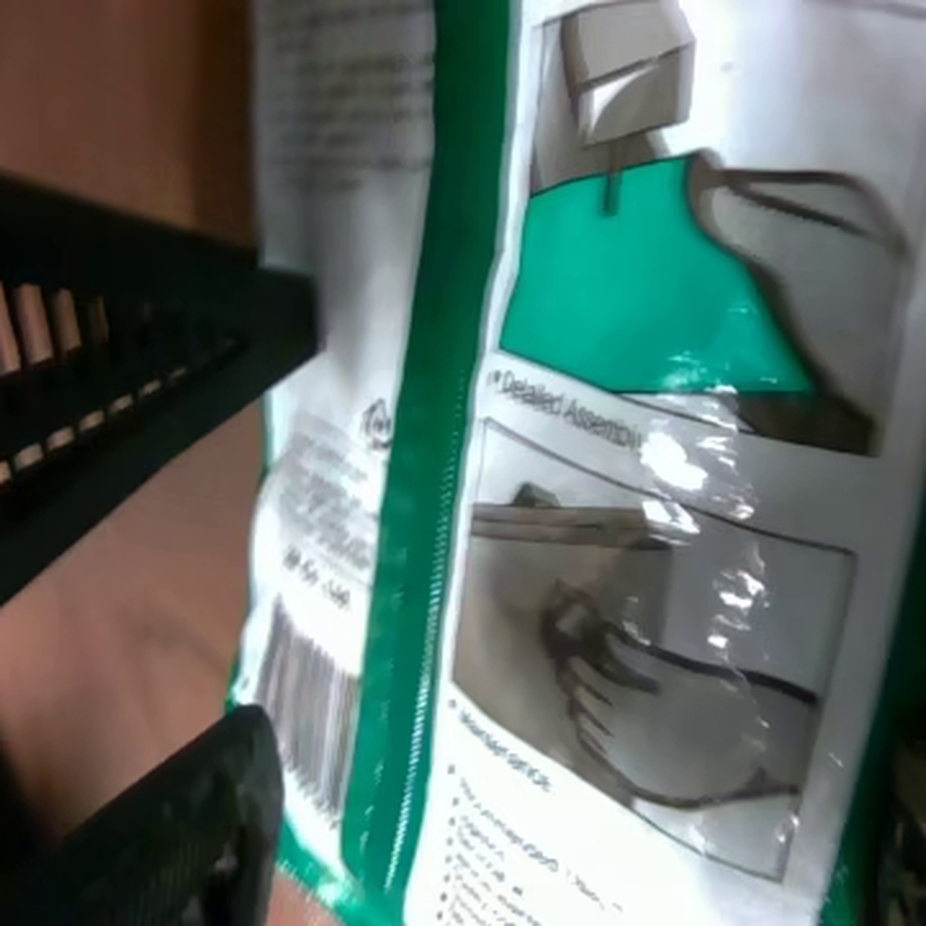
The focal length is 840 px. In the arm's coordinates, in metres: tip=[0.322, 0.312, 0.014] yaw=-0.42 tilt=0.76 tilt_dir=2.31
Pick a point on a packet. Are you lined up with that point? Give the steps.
Packet: pixel (685, 438)
Spot straight below the gripper: (626, 720)
Gap right in the picture: about 0.007 m
Gap up in the picture: about 0.037 m
Picture right, in the arm's axes = (cos(yaw), sin(yaw)) = (cos(-0.42), sin(-0.42)) = (0.913, -0.408)
Picture up, in the arm's axes = (-sin(yaw), cos(yaw)) = (0.408, 0.913)
Move = gap right * picture right + gap up * picture up = 0.007 * (0.913, -0.408) + 0.037 * (0.408, 0.913) = (0.021, 0.031) m
Goal = tip + move = (0.322, 0.312) + (0.021, 0.031) = (0.343, 0.343) m
Distance to move = sqrt(0.021^2 + 0.031^2) = 0.037 m
Lined up (within 0.02 m)? 0.037 >= 0.02, so no
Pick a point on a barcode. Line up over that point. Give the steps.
Barcode: pixel (312, 682)
Spot straight below the gripper: (626, 720)
Gap right in the picture: about -0.071 m
Gap up in the picture: about -0.015 m, after correcting for the viewing angle (in raw pixels, the point is above the landing spot)
Picture right, in the arm's axes = (cos(yaw), sin(yaw)) = (cos(-0.42), sin(-0.42)) = (0.913, -0.408)
Picture up, in the arm's axes = (-sin(yaw), cos(yaw)) = (0.408, 0.913)
Move = gap right * picture right + gap up * picture up = -0.071 * (0.913, -0.408) + (-0.015) * (0.408, 0.913) = (-0.071, 0.015) m
Goal = tip + move = (0.322, 0.312) + (-0.071, 0.015) = (0.251, 0.327) m
Distance to move = sqrt((-0.071)^2 + 0.015^2) = 0.073 m
Lined up before the move (within 0.02 m)? 0.073 >= 0.02, so no
